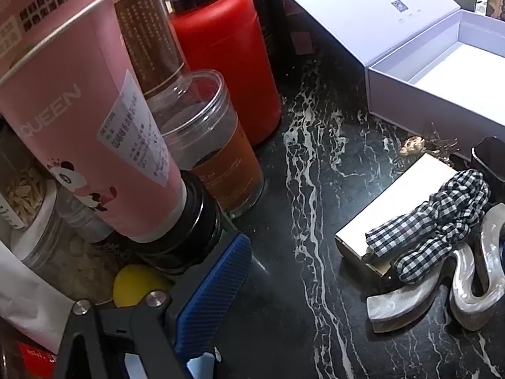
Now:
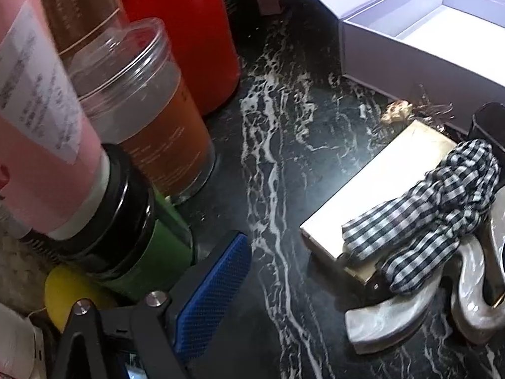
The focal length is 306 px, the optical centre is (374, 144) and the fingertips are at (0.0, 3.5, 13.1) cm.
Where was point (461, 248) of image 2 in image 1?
[456, 252]
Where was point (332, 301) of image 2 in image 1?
[358, 294]
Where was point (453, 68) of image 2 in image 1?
[458, 109]
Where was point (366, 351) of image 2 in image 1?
[381, 331]
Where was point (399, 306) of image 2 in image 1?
[407, 293]
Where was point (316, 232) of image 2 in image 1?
[346, 238]
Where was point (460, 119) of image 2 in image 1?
[465, 150]
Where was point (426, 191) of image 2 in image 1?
[427, 208]
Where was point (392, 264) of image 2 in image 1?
[401, 261]
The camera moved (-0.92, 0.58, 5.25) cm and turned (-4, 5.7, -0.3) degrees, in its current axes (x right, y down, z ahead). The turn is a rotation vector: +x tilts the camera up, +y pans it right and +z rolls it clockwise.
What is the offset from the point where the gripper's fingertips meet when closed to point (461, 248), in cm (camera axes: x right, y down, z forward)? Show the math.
Match in image 1: (456, 252)
Lens distortion: small
Without the rotation = (456, 252) rotated by (4, -5.7, 0.3) degrees = (422, 227)
Parallax in x = 422 - 461 = -39 px
Pixels from centre = 422 - 374 = 48 px
Depth = (focal length · move right - pixels from centre · move ahead) / parallax = (306 · (-0.92) - 48 · 5.25) / (-39) = (-281.52 - 252) / (-39) = -533.52 / (-39) = 13.7 cm
Right of the camera ≈ 4.2 cm
Down from the camera ≈ 5.0 cm
Offset = (right, down, depth) - fingertips = (4.2, 5.0, 13.7) - (0.0, 3.5, 13.1) = (4.2, 1.5, 0.6) cm
Would closing now pinch that exact spot? maybe
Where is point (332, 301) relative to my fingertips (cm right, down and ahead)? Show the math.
Match in image 1: (358, 294)
Lens distortion: large, but it has little effect on this depth
Without the rotation = (358, 294) rotated by (4, -5.7, 0.3) degrees = (327, 270)
Parallax in y = 270 - 301 = -31 px
Pixels from centre = 270 - 144 = 126 px
Depth = (focal length · move down - pixels from centre · move ahead) / parallax = (306 · 0.58 - 126 · 5.25) / (-31) = (177.48 - 661.5) / (-31) = -484.02 / (-31) = 15.6 cm
Right of the camera ≈ -2.4 cm
Down from the camera ≈ 8.9 cm
Offset = (right, down, depth) - fingertips = (-2.4, 8.9, 15.6) - (0.0, 3.5, 13.1) = (-2.4, 5.4, 2.5) cm
Would closing now pinch that exact spot? no
